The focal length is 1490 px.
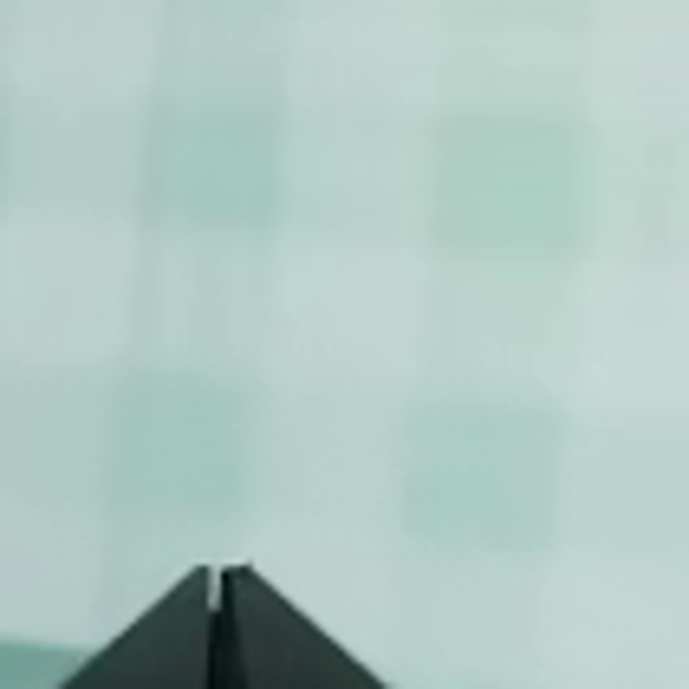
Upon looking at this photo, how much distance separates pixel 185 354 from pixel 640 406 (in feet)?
0.39

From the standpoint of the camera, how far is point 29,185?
40.8cm

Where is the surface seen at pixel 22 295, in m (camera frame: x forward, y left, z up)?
(0.407, 0.089, 0.013)

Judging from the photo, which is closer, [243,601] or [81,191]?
[243,601]

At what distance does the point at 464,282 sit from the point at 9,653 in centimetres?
15.9

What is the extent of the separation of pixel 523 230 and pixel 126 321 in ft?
0.36

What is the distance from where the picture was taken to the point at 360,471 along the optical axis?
0.40 m

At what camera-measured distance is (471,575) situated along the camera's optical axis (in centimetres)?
39.4

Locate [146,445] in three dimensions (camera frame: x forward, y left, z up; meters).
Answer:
(0.402, 0.054, -0.027)

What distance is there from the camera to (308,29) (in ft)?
1.32

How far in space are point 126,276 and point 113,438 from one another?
45 millimetres

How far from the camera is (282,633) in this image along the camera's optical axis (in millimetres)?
169

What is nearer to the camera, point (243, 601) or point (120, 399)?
point (243, 601)

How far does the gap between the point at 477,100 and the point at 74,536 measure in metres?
0.16

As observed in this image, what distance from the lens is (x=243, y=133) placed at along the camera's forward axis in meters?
0.40

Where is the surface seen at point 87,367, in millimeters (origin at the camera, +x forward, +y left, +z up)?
(404, 70, -6)

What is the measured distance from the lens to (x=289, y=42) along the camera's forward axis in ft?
1.32

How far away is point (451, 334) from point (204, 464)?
0.245ft

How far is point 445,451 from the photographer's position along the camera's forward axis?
15.58 inches

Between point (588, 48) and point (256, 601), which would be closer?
point (256, 601)

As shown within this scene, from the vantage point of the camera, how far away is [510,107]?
397 millimetres
